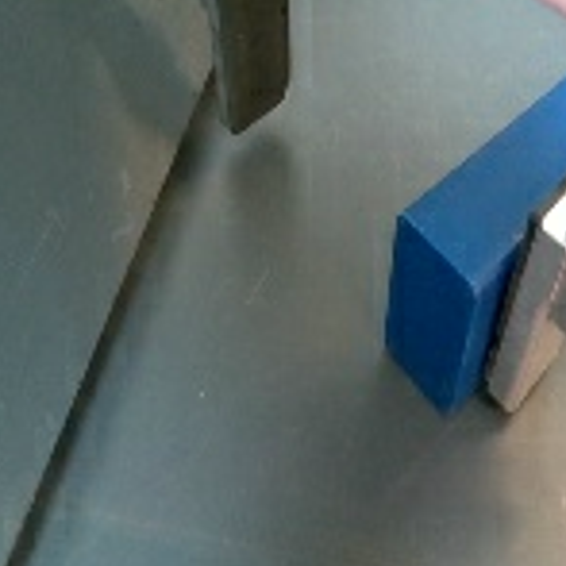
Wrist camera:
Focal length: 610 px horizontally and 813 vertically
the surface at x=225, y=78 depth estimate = 16.9 cm
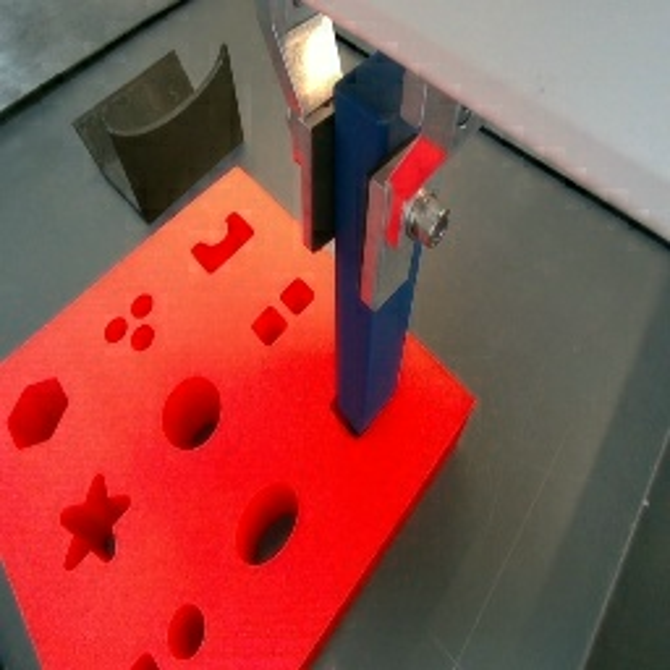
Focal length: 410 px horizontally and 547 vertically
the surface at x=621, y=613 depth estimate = 22.8 cm
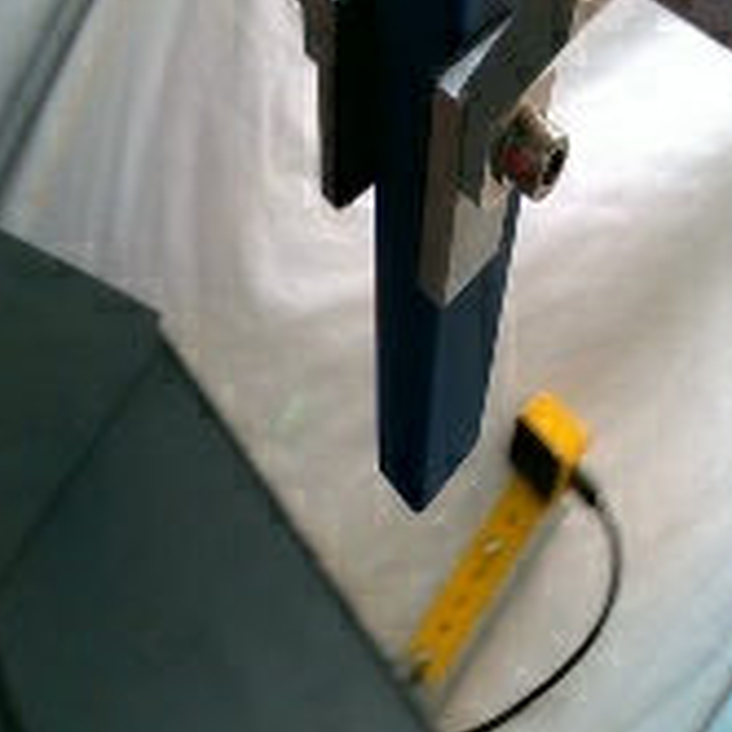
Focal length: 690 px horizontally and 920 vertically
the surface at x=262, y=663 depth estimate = 46.3 cm
